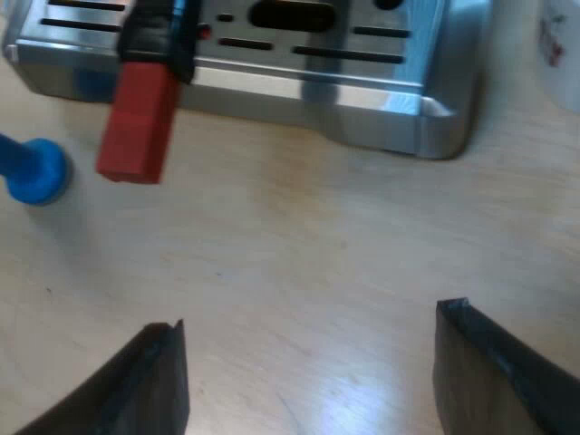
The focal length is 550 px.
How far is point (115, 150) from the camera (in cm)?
21.7
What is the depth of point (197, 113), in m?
0.400
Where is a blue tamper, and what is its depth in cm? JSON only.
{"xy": [32, 169], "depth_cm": 39.6}
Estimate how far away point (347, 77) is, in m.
0.312
